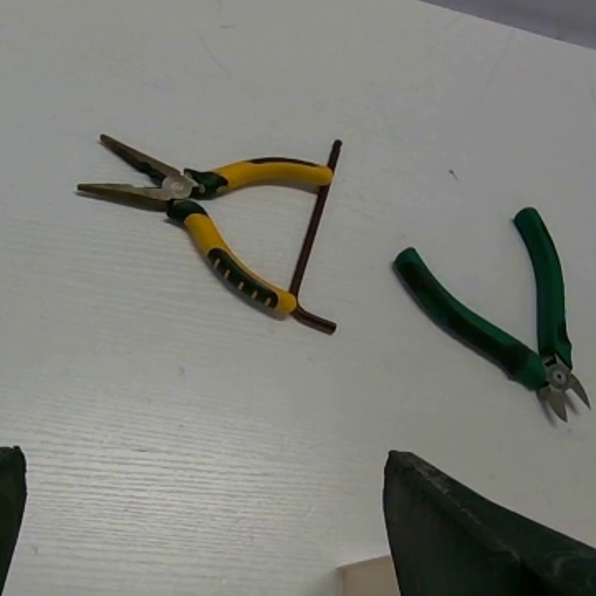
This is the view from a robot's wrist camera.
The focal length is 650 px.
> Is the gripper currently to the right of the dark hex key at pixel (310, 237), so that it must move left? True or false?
false
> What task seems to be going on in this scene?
A gripper seems to be getting ready to pick up or sort hand tools lying on a table.
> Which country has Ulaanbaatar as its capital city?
Ulaanbaatar is the capital of Mongolia.
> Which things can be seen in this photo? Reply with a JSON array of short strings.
["yellow and black pliers", "dark hex key", "green-handled cutters", "white table", "dark gripper fingers", "pale object at the bottom edge"]
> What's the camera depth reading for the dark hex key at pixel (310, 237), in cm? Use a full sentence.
From where the picture was taken, the dark hex key at pixel (310, 237) is about 42.4 cm away.
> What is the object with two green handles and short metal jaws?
It is a pair of cutting pliers.
